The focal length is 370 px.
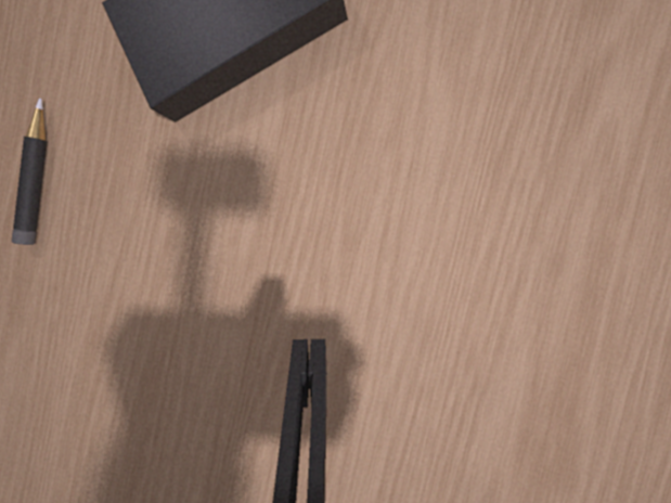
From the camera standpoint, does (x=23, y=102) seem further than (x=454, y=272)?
Yes

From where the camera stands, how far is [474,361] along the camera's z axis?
9.32 inches

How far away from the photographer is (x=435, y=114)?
23.7cm

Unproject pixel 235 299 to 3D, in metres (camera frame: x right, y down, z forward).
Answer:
(-0.071, 0.034, 0.262)

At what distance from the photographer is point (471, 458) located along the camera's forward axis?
0.238 meters

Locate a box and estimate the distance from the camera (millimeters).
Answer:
[219, 22], 229 millimeters

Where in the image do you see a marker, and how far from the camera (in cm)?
(30,180), 27.4 cm

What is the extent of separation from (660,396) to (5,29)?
1.728ft

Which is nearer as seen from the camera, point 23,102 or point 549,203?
point 549,203

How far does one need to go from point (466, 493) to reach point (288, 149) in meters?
0.255

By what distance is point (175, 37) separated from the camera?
0.234 meters

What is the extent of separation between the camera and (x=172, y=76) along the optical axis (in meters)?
0.234

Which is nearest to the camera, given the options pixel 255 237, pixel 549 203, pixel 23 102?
pixel 549 203

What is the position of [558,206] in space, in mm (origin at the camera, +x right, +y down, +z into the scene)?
(137, -28, 227)

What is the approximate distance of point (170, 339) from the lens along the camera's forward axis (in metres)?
0.271

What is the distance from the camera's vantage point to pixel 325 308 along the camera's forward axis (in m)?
0.252

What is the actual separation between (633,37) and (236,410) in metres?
0.347

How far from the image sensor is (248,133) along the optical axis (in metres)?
0.258

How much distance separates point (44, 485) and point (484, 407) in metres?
0.338
